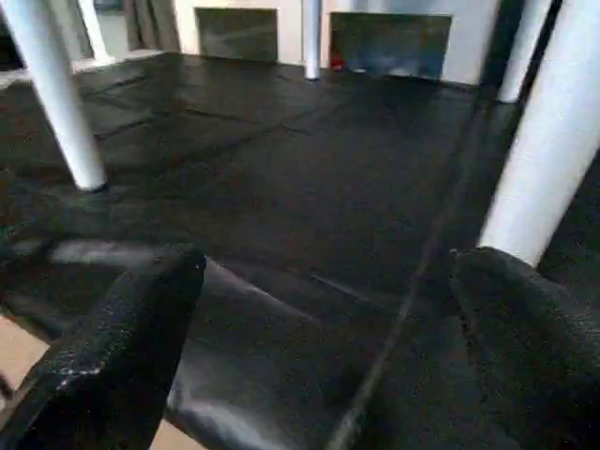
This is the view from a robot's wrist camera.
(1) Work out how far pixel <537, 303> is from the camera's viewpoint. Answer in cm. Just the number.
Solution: 6.8
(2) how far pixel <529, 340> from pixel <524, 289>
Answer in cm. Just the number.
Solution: 1.0
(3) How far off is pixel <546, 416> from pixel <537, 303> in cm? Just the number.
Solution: 2.0
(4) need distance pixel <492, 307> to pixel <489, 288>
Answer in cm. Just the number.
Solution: 0.4
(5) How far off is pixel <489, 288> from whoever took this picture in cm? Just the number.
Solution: 7.8
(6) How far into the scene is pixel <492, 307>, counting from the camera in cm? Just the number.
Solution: 7.7
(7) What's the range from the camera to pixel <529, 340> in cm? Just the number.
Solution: 6.7
